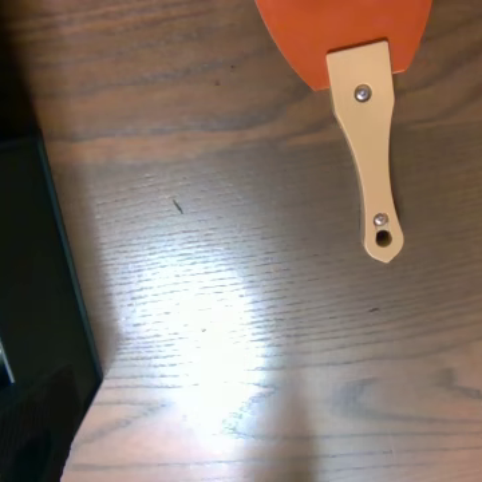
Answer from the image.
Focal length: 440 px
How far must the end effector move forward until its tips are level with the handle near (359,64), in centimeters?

17.9 centimeters

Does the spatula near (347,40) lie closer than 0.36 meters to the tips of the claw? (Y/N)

Y

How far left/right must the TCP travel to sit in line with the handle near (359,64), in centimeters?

right 4.0 centimeters

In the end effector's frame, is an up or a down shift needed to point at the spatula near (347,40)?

up

